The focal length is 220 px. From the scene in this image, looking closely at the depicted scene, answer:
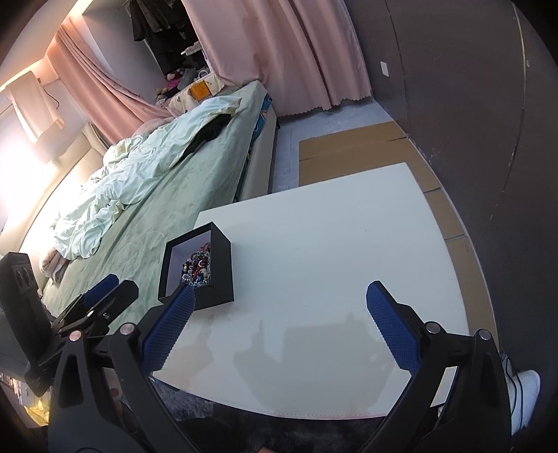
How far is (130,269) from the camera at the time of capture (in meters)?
0.456

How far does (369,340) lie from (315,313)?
7.5 centimetres

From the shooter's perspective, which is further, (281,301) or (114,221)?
(114,221)

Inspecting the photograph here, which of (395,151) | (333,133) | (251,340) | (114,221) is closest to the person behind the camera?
(251,340)

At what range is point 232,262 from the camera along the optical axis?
0.347 metres

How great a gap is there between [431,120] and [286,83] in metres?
1.101

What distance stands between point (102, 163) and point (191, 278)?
8.175ft

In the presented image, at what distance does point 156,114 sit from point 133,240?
1652mm

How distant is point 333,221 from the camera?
1.048 ft

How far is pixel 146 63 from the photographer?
5.290 feet

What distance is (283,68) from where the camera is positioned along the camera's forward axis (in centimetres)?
126.7

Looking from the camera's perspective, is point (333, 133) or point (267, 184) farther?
point (333, 133)

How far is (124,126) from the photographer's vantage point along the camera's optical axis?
5.490 feet

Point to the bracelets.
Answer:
(197, 267)

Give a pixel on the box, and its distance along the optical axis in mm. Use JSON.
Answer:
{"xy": [213, 275], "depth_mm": 272}

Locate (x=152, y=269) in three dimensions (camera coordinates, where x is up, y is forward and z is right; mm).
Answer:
(-105, 421, -290)

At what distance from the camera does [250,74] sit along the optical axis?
4.311ft

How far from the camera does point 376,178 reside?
13.17 inches

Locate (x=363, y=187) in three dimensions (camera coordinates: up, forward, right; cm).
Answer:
(6.1, 33.6, 14.0)
